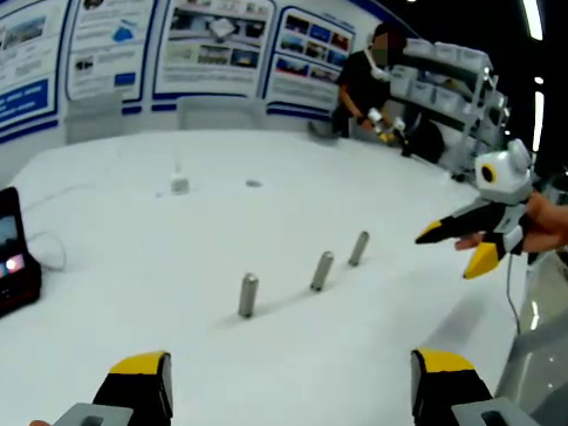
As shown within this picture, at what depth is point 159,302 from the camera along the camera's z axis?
238mm

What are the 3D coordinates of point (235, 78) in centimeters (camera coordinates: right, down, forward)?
(-42.1, -119.4, 194.8)

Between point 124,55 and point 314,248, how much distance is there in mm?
2033

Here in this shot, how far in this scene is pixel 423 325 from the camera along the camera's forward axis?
27.0 cm

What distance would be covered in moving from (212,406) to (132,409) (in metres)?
0.143

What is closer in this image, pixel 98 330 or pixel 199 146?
pixel 98 330

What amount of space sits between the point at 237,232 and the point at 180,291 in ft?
0.479

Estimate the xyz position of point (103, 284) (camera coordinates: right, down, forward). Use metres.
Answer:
(-0.219, 0.080, 0.234)

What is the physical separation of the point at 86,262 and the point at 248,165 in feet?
1.578

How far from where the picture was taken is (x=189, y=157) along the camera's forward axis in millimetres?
653

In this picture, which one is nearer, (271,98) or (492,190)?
(492,190)

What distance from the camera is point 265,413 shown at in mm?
158

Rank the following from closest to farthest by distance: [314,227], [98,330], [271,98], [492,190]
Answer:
[98,330] → [492,190] → [314,227] → [271,98]

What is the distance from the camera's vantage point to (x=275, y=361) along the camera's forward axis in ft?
0.679

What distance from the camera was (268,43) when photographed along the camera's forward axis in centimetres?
189.3

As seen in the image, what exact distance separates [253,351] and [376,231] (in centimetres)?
35.4

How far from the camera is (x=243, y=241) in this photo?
1.198ft

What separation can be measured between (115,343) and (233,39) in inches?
88.74

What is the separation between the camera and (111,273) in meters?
0.253

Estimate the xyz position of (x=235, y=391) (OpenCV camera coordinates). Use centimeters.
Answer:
(-4.3, 15.3, 17.2)

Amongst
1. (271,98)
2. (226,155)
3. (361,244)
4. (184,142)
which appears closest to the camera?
(361,244)

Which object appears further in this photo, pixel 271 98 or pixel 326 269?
pixel 271 98

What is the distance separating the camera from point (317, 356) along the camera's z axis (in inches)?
8.60
